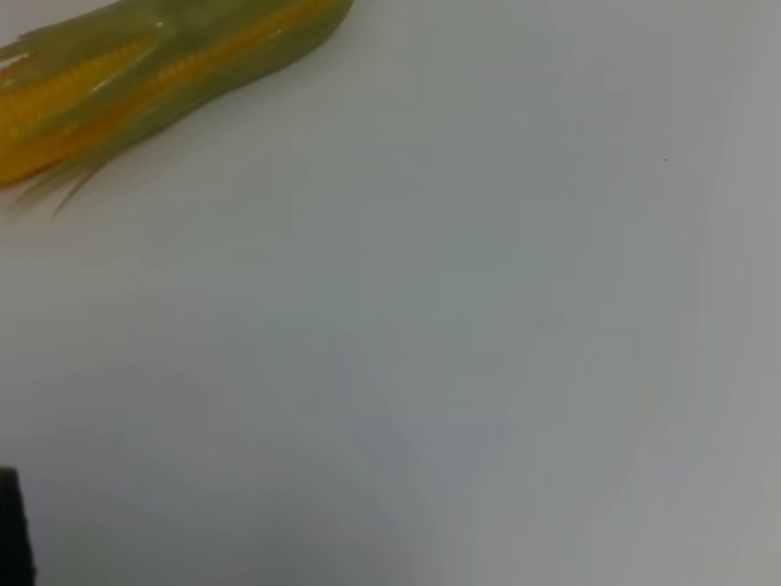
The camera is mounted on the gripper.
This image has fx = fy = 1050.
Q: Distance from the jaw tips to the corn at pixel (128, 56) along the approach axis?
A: 0.303m
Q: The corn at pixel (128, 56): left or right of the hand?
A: Left
